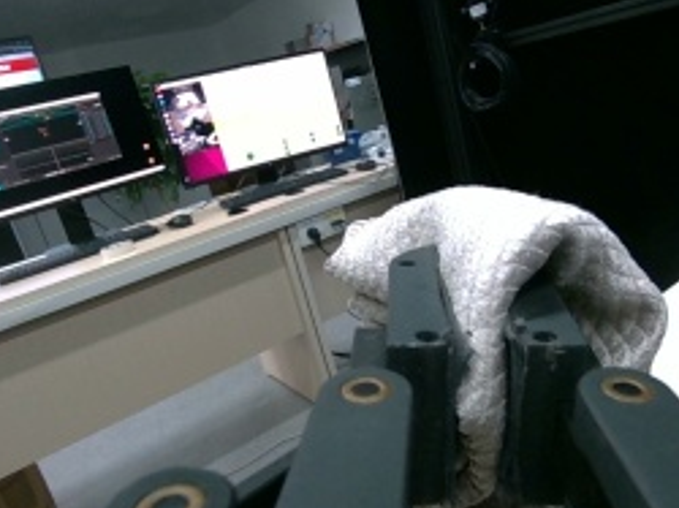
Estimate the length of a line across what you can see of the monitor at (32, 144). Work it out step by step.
True span ≈ 35.1 cm
Opposite edges: (18, 89), (48, 207)
Span in the image = √((48 - 18)² + (207 - 89)²) = 122 px
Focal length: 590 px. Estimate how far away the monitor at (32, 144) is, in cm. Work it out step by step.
Distance = focal length · true span / span in the image = 590 · 35.1 / 122 = 169.7 cm
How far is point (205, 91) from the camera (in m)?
1.994
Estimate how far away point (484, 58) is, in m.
1.518
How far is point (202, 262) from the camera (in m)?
1.684
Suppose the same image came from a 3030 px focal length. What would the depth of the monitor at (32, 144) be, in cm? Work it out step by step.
Distance = focal length · true span / span in the image = 3030 · 35.1 / 122 = 871.7 cm
